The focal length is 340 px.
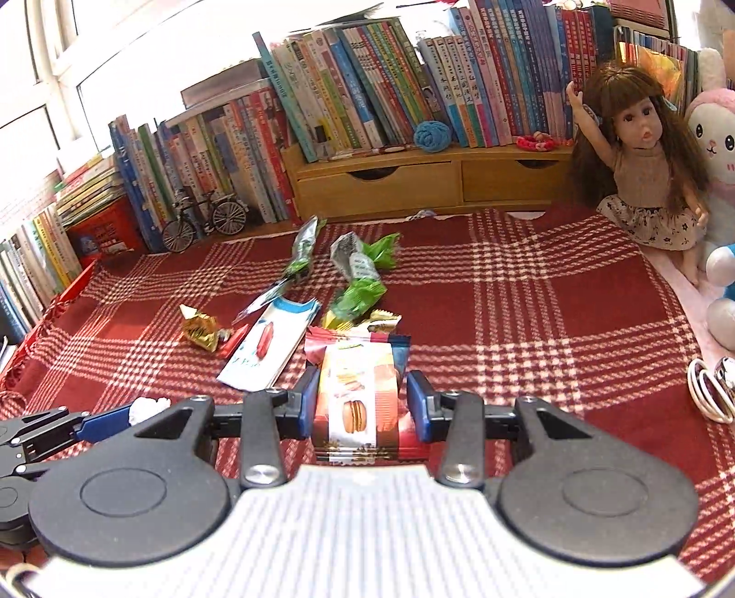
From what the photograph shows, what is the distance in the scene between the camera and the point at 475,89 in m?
0.384

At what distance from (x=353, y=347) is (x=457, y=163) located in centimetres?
38.1

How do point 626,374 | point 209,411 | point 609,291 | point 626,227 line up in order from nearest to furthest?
point 209,411 < point 626,374 < point 609,291 < point 626,227

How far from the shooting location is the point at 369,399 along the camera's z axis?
0.121 meters

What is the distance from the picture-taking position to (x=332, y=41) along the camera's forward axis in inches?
16.18

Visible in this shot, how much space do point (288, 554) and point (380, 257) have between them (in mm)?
339

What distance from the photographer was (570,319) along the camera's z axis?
0.885 feet

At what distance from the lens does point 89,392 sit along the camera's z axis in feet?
1.021

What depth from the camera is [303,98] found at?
18.58 inches

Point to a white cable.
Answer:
(710,389)

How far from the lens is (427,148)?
16.93 inches

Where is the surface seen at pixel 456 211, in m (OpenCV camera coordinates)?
(0.134, -0.119, 0.477)

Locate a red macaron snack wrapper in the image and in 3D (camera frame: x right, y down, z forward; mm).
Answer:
(356,396), at (-3, 38, 122)

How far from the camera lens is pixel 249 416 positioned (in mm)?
80

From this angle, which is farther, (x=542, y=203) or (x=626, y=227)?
(x=542, y=203)

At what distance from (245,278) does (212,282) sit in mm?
56

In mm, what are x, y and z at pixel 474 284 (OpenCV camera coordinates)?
(113, -10, 336)

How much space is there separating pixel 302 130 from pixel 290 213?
0.137m

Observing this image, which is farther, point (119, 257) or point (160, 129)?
point (119, 257)
